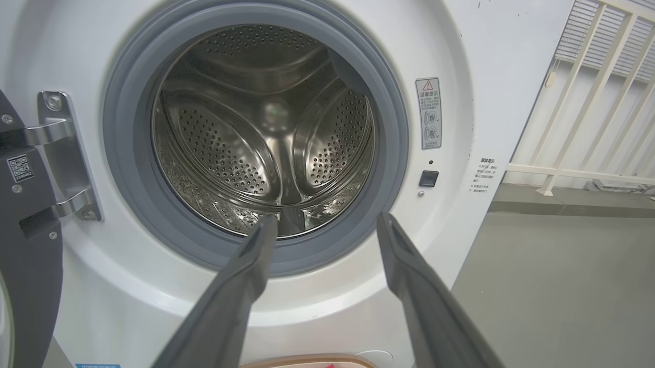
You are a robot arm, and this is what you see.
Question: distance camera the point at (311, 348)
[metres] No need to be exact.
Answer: 0.42 m

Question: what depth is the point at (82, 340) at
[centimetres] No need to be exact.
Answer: 33 cm

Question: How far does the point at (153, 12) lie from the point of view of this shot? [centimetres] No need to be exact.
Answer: 22 cm

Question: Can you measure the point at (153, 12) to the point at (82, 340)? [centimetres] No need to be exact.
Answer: 44 cm

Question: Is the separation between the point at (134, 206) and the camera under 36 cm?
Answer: yes

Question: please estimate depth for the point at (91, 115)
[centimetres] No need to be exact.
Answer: 24 cm

